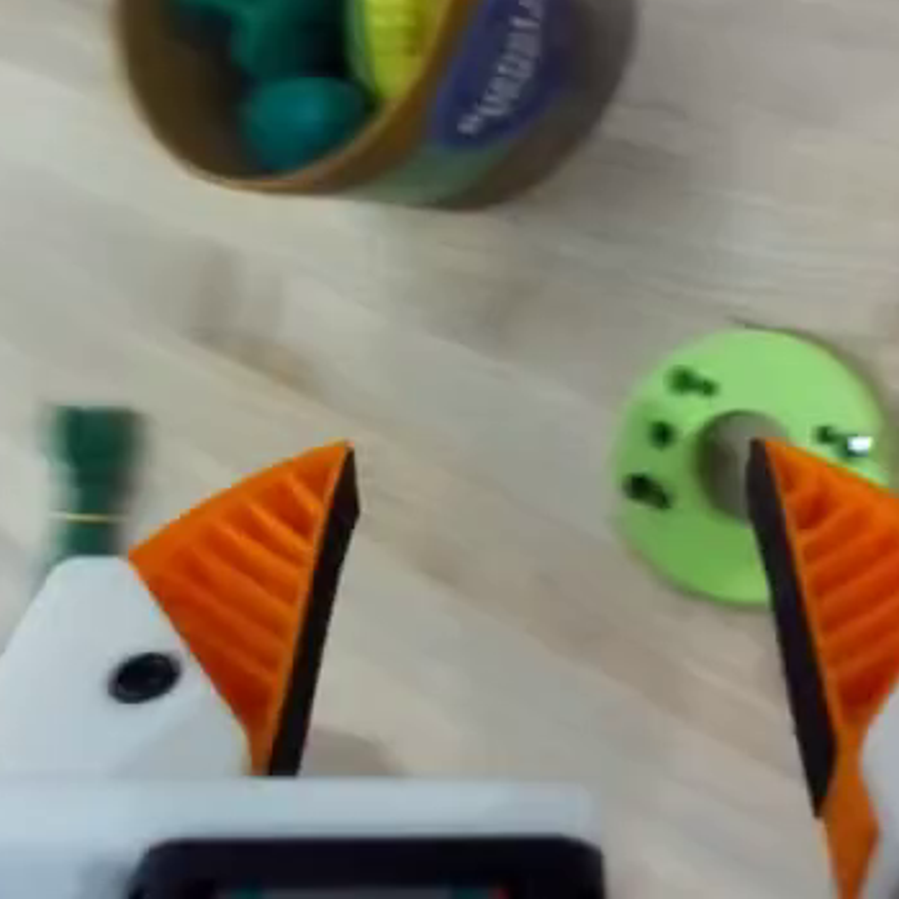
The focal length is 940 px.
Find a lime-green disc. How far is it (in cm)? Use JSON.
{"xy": [756, 381], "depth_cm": 29.6}
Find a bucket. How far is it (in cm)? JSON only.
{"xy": [430, 150], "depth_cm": 29.3}
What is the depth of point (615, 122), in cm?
33.8
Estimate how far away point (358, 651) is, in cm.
39.1
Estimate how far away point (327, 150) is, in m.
0.294
